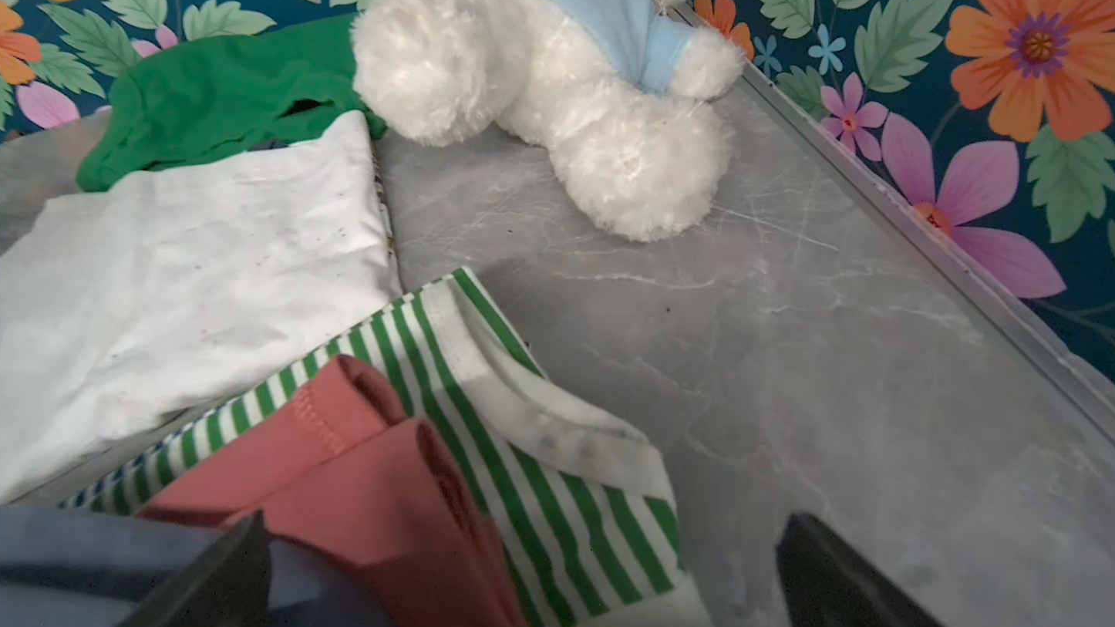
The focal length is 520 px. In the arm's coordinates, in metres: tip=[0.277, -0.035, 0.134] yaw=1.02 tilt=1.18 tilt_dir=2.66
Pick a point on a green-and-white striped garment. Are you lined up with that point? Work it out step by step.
Green-and-white striped garment: pixel (608, 597)
Where the gripper would land if lowered straight down: (544, 606)
Gap right in the picture ≈ 0.018 m
Gap up in the picture ≈ 0.002 m
Picture right, in the arm's axes = (cos(yaw), sin(yaw)) = (cos(1.02), sin(1.02)) = (0.523, 0.852)
Picture up, in the arm's axes = (-sin(yaw), cos(yaw)) = (-0.852, 0.523)
Move = gap right · picture right + gap up · picture up = 0.018 · (0.523, 0.852) + 0.002 · (-0.852, 0.523) = (0.008, 0.016) m
Goal = tip + move = (0.277, -0.035) + (0.008, 0.016) = (0.285, -0.019) m
Distance to move = √(0.008² + 0.016²) = 0.018 m
Lined up (within 0.02 m)? 0.018 < 0.02, so yes
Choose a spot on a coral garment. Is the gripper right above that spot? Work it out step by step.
Coral garment: pixel (352, 478)
Where the gripper would land if lowered straight down: (544, 606)
Gap right in the picture ≈ -0.044 m
Gap up in the picture ≈ 0.021 m
Picture right, in the arm's axes = (cos(yaw), sin(yaw)) = (cos(1.02), sin(1.02)) = (0.523, 0.852)
Picture up, in the arm's axes = (-sin(yaw), cos(yaw)) = (-0.852, 0.523)
Move = gap right · picture right + gap up · picture up = -0.044 · (0.523, 0.852) + 0.021 · (-0.852, 0.523) = (-0.041, -0.027) m
Goal = tip + move = (0.277, -0.035) + (-0.041, -0.027) = (0.236, -0.062) m
Distance to move = √((-0.041)² + (-0.027)²) = 0.049 m
Lined up (within 0.02 m)? 0.049 ≥ 0.02, so no
